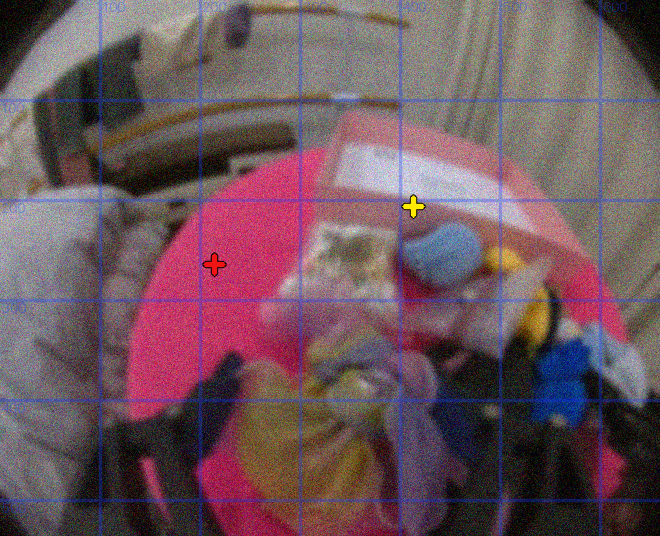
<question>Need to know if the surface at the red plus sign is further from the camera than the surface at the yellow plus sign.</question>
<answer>No.</answer>
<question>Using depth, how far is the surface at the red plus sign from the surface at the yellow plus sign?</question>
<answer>6.1 inches.</answer>
